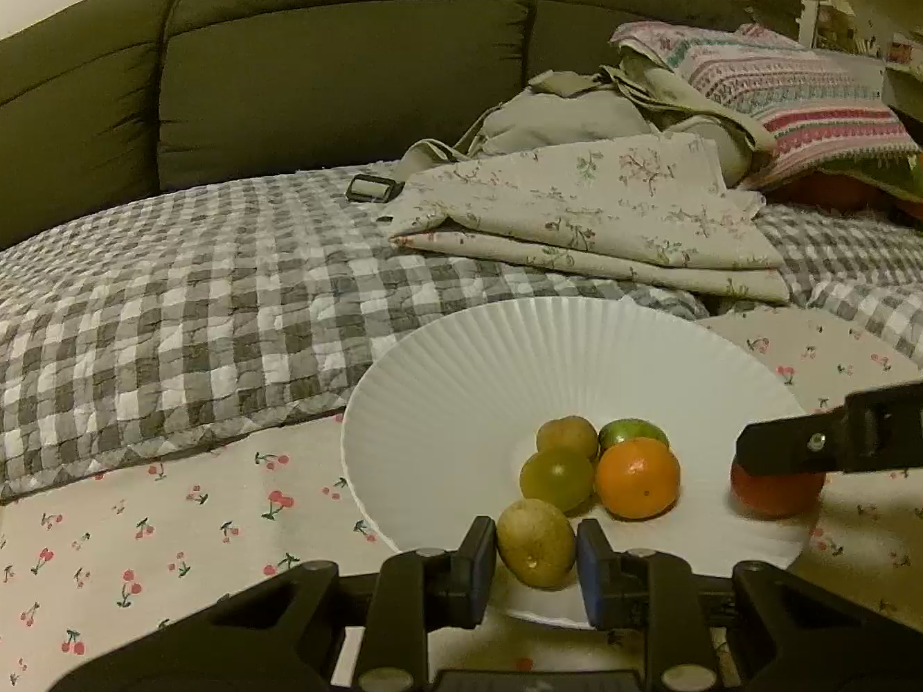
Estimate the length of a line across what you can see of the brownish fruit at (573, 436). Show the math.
Actual size: about 2.8 cm
Opposite edges: (538, 430), (597, 441)
Size in pixels = sqrt((597 - 538)^2 + (441 - 430)^2) = 60 px
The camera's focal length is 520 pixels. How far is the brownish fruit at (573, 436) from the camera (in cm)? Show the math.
Depth = focal length * actual size / size in pixels = 520 * 2.8 / 60 = 24.3 cm
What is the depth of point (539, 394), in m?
0.275
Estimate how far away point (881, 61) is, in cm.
86.4
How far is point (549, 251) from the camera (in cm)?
33.0
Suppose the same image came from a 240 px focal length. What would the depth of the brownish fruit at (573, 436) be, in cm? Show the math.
Depth = focal length * actual size / size in pixels = 240 * 2.8 / 60 = 11.2 cm
